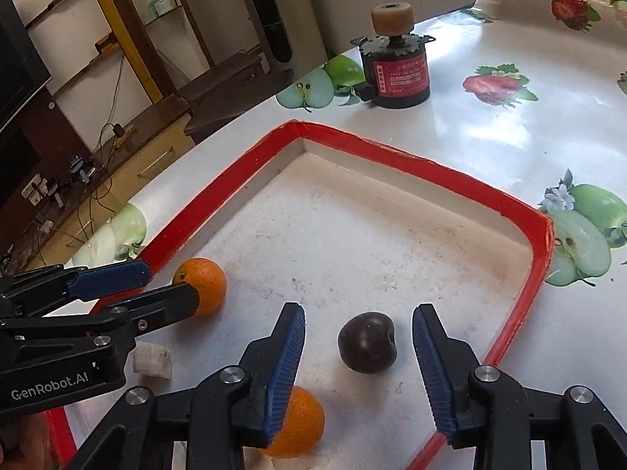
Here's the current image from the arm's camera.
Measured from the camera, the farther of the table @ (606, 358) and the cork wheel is the cork wheel.
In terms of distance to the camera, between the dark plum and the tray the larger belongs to the tray.
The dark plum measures 2.5 cm across.
